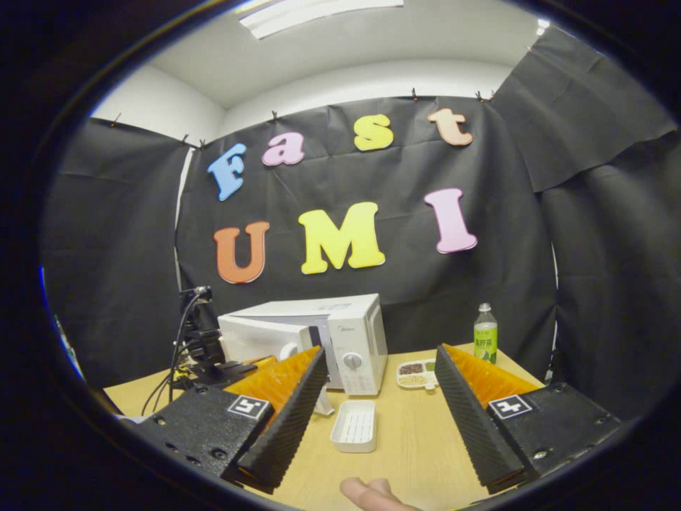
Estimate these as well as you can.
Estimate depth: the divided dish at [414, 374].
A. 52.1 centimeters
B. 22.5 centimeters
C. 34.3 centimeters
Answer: A
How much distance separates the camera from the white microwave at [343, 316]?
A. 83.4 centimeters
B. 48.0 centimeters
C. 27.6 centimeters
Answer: B
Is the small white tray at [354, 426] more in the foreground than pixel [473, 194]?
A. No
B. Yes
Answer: B
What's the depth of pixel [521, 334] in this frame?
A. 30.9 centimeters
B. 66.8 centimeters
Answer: B
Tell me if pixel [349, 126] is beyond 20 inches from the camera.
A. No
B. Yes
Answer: B
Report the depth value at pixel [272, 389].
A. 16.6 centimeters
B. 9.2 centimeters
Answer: B
